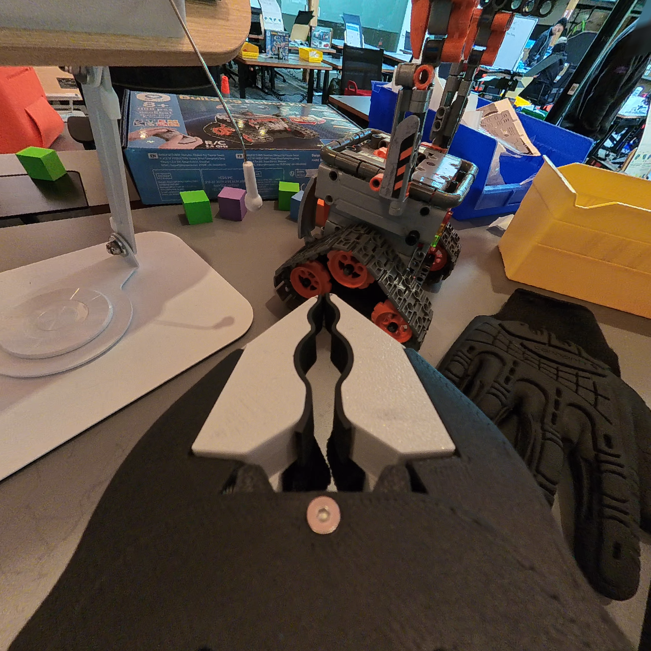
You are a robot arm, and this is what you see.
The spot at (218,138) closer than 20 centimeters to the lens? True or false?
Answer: False.
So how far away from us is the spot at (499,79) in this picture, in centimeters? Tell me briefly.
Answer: In this image, the depth of the spot at (499,79) is roughly 227 centimeters.
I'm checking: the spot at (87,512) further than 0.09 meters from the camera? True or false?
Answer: True.
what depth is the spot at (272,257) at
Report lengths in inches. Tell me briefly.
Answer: The distance from the camera to the spot at (272,257) is 11 inches.
